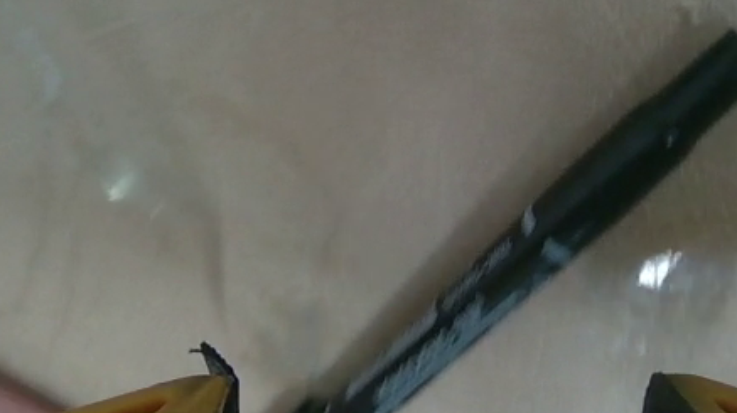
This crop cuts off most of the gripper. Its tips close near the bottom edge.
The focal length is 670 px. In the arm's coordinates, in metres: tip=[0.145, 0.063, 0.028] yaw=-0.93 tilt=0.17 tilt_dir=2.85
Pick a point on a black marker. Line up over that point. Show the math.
Black marker: pixel (525, 257)
Where the gripper would land: (452, 340)
Gap right in the picture ≈ 0.011 m
Gap up in the picture ≈ 0.018 m
Picture right, in the arm's axes = (cos(yaw), sin(yaw)) = (cos(-0.93), sin(-0.93)) = (0.598, -0.802)
Picture up, in the arm's axes = (-sin(yaw), cos(yaw)) = (0.802, 0.598)
Move = gap right × picture right + gap up × picture up = 0.011 × (0.598, -0.802) + 0.018 × (0.802, 0.598) = (0.021, 0.002) m
Goal = tip + move = (0.145, 0.063) + (0.021, 0.002) = (0.166, 0.065) m
Distance to move = √(0.021² + 0.002²) = 0.021 m
Lined up before moving (within 0.02 m)? 0.021 ≥ 0.02, so no
